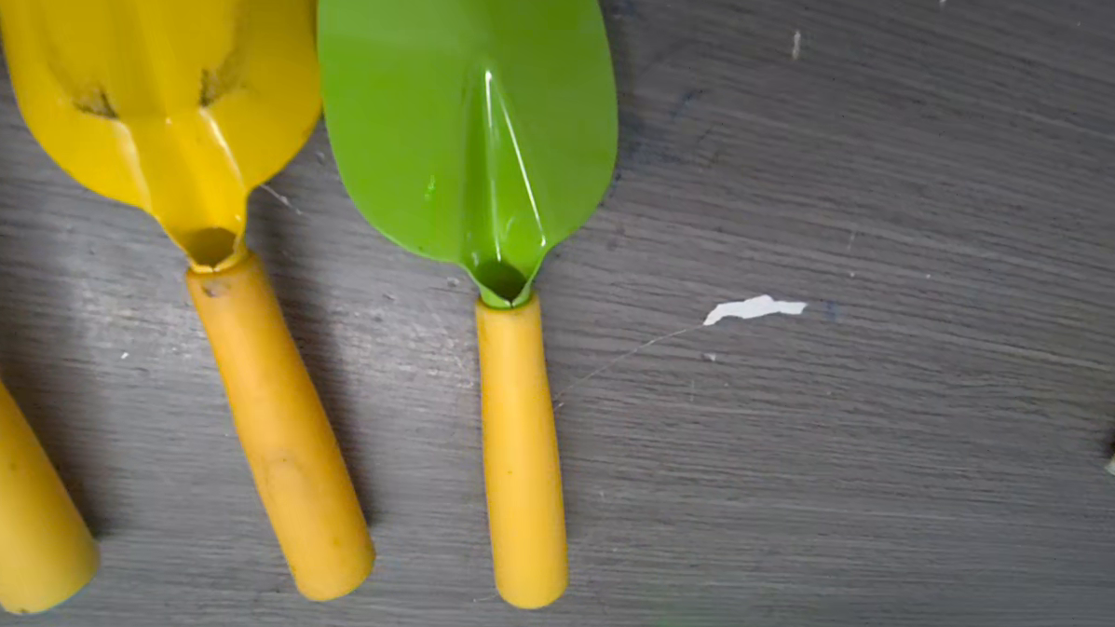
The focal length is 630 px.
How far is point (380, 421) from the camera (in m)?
0.19
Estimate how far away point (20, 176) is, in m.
0.15
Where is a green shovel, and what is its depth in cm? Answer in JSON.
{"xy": [462, 41], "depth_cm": 14.2}
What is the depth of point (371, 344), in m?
0.18
